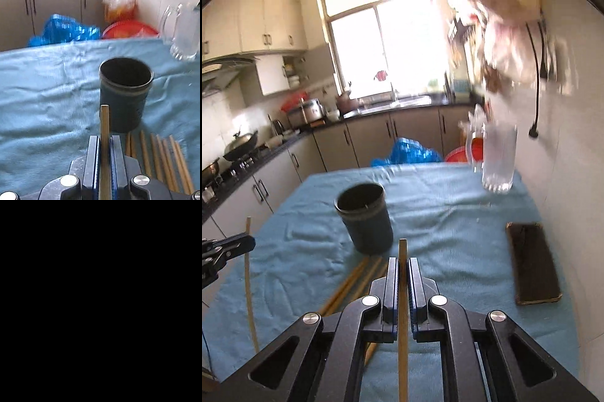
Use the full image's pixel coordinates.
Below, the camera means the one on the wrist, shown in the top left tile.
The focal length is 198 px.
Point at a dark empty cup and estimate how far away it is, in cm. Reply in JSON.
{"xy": [125, 93], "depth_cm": 27.1}
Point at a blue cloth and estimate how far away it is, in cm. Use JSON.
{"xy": [17, 107], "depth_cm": 36.0}
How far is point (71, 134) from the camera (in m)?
0.321
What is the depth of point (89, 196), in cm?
7.5
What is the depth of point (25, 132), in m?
0.316
